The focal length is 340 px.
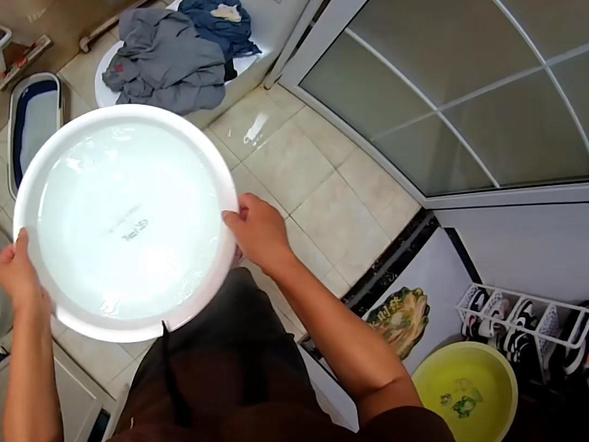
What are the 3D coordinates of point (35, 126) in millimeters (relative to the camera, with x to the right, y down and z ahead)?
(-1001, -402, 997)

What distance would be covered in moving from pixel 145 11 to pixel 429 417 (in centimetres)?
100.9

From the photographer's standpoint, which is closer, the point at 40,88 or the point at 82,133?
the point at 82,133

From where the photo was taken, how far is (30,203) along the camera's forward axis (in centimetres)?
39.4

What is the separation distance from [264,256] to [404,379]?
0.236 m

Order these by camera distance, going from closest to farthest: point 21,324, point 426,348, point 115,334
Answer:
1. point 21,324
2. point 115,334
3. point 426,348

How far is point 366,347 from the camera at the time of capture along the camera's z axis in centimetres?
36.9

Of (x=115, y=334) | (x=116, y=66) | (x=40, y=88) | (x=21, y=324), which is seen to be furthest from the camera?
(x=40, y=88)

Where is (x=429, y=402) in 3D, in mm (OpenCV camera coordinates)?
(850, 1012, 1640)

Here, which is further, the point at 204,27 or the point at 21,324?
the point at 204,27

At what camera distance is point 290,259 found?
407 millimetres

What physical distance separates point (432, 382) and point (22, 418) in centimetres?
188.7

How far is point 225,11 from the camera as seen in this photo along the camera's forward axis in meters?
0.784

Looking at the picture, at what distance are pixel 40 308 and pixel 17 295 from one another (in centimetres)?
3.7

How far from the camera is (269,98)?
1422 millimetres

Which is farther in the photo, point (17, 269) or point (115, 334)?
point (115, 334)

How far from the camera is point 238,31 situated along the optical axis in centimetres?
80.9

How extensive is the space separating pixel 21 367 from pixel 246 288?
53.8 centimetres

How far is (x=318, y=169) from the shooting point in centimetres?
144.7

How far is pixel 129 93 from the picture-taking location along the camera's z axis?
0.812m

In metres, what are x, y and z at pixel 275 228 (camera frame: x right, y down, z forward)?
(-0.024, 0.010, 0.421)

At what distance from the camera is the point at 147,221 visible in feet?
1.754

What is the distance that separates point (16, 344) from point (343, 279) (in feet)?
4.317
